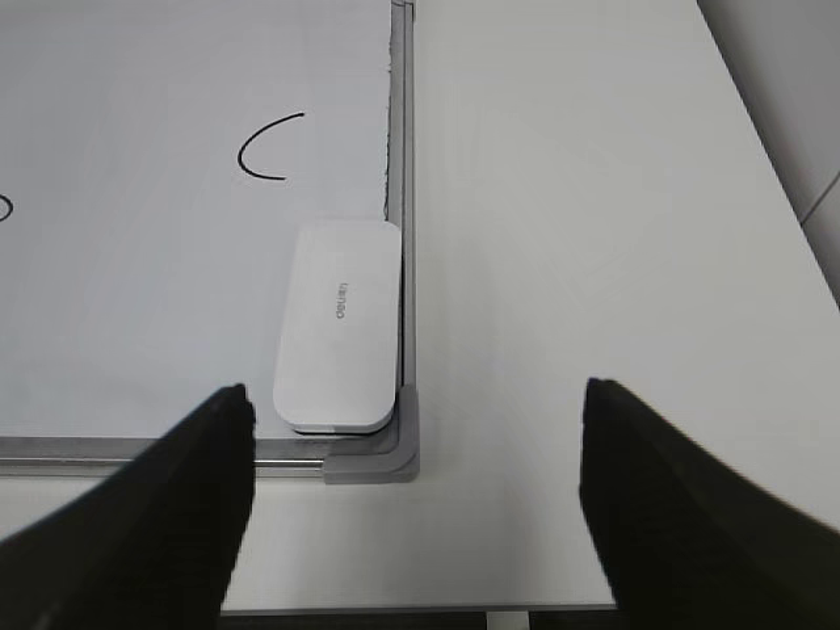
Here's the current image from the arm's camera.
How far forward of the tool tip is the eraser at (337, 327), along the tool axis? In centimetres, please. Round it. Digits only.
21
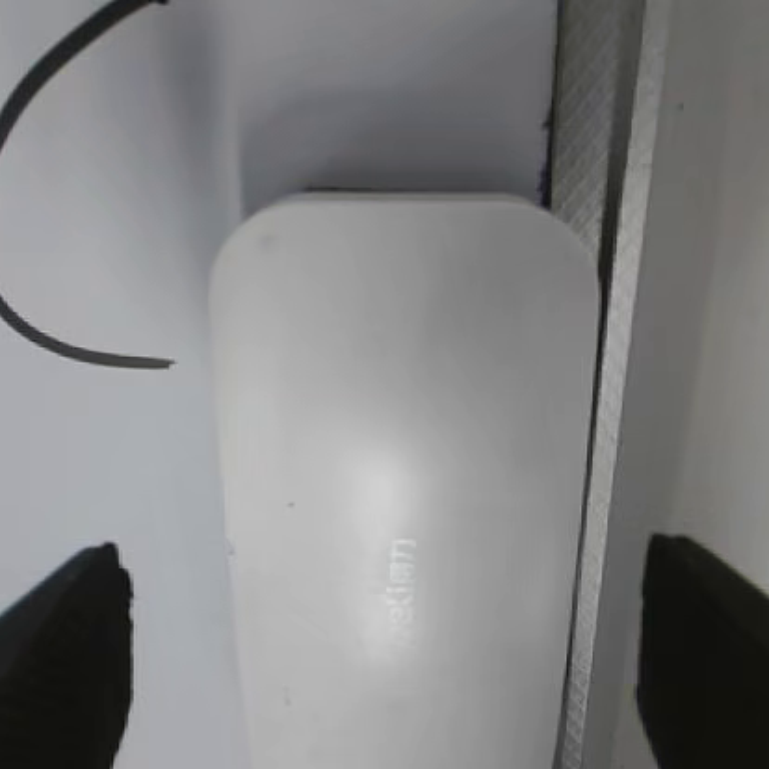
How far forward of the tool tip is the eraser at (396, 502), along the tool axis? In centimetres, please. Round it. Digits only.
3
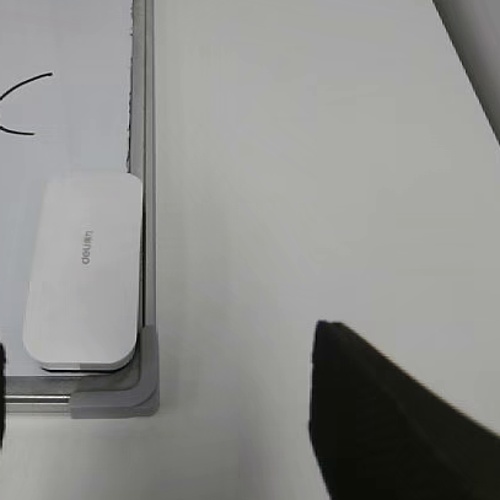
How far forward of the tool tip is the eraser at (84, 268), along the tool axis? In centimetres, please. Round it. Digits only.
21
